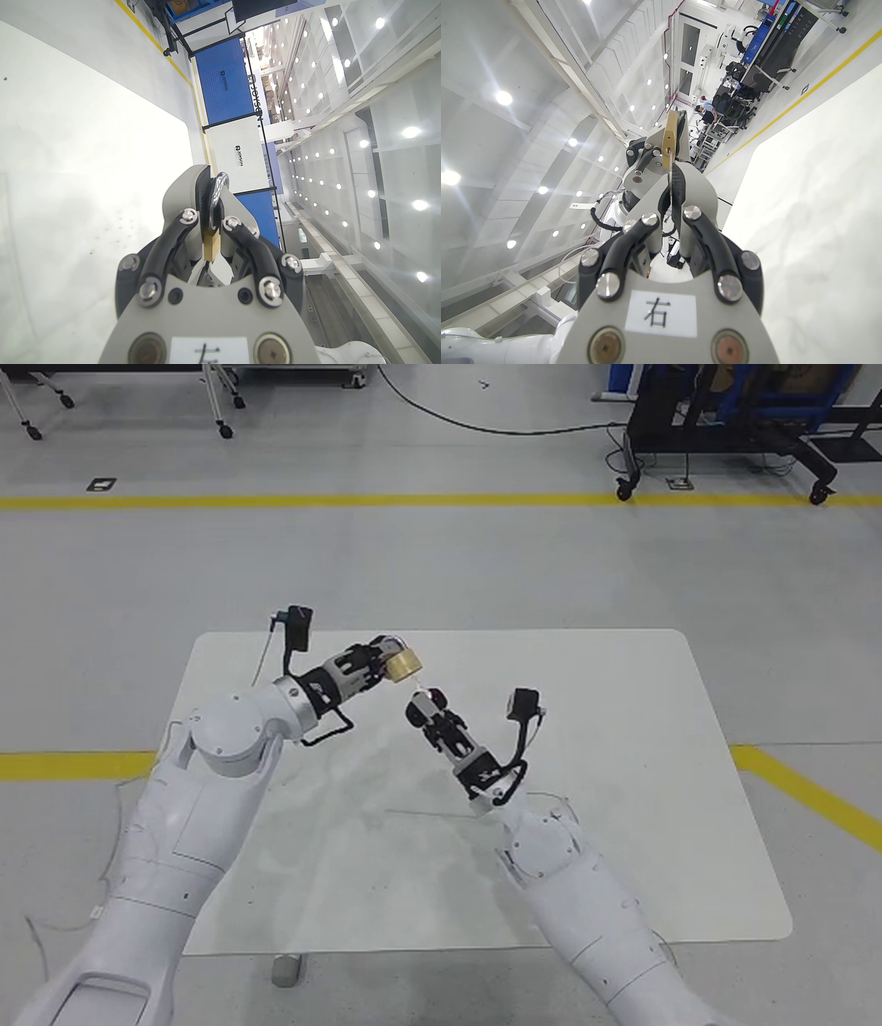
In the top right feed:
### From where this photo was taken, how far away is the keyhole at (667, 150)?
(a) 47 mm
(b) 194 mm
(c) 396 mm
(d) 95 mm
b

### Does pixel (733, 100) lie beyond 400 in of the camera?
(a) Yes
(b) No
b

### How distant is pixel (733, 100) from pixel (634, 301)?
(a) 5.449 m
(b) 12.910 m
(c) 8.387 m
a

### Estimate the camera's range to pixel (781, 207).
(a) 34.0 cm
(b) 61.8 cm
a

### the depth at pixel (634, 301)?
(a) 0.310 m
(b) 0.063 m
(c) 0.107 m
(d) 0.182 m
b

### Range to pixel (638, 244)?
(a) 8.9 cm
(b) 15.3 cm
a

